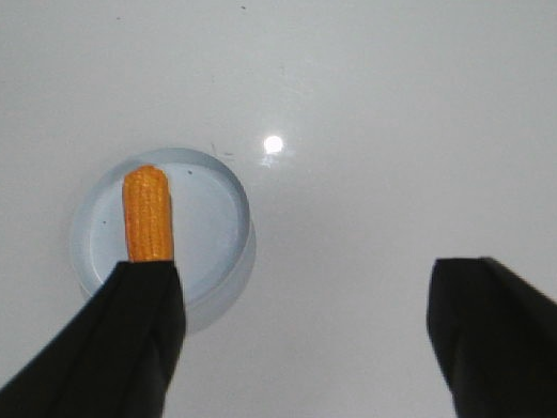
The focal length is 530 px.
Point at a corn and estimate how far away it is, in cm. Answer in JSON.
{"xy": [144, 186], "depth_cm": 52.7}
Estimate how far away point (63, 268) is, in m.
0.538
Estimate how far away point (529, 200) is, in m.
0.555
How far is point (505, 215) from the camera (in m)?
0.548
